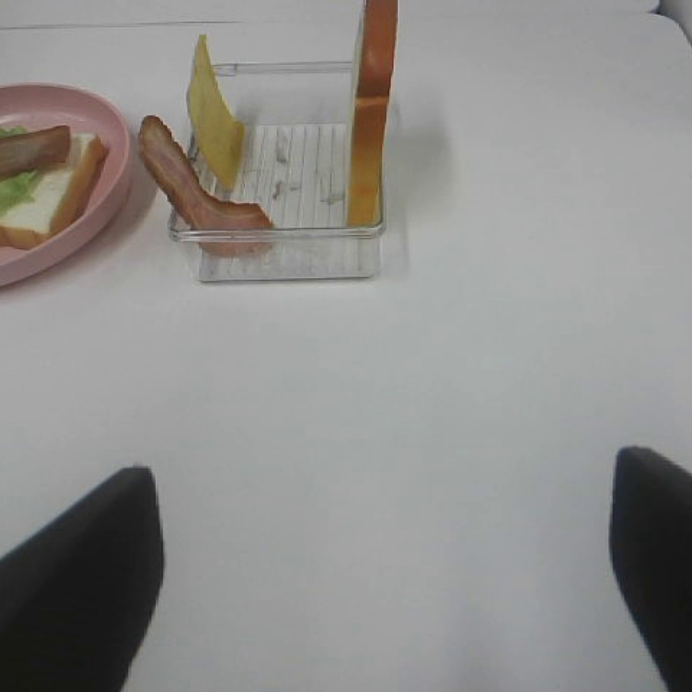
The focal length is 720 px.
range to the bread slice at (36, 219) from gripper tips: 43.7 cm
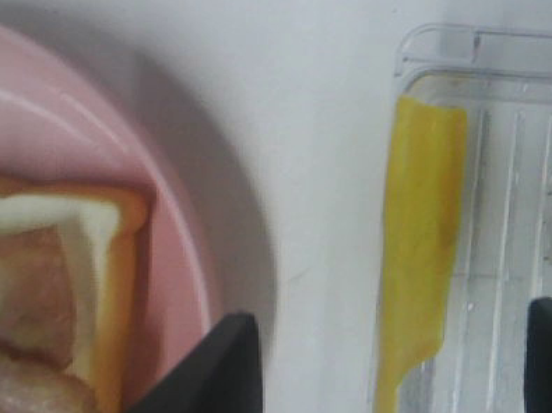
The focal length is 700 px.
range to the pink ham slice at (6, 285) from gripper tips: 14.2 cm
